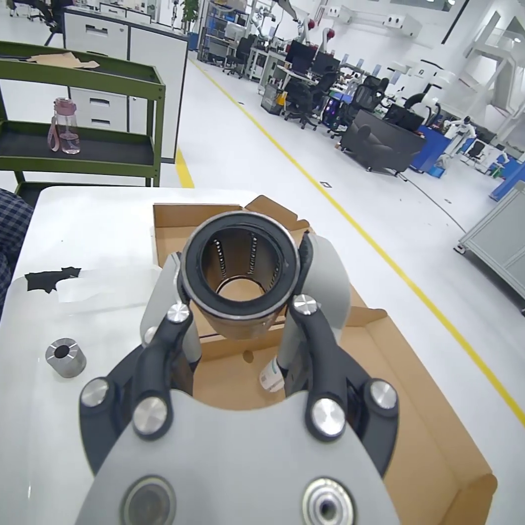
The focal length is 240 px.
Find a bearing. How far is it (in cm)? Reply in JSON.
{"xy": [238, 318], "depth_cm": 9.7}
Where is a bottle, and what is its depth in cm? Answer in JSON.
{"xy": [272, 379], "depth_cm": 35.4}
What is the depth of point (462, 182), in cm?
516.0
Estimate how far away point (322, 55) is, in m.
3.943
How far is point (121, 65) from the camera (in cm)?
97.9
